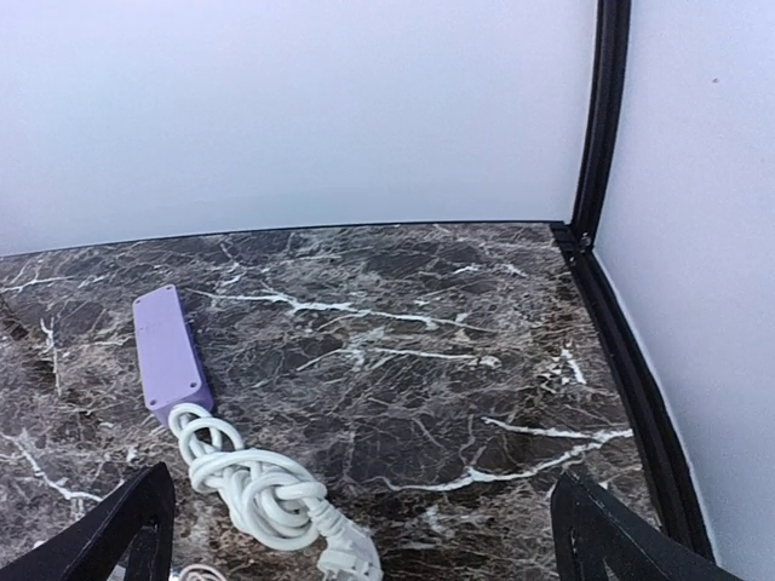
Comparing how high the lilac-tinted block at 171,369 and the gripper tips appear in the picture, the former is higher.
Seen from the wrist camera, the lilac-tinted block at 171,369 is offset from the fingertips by 16.9 centimeters to the left.
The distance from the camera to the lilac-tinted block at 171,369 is 30.7 centimeters.
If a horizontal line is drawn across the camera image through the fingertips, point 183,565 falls below it.
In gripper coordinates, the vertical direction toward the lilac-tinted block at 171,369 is down.
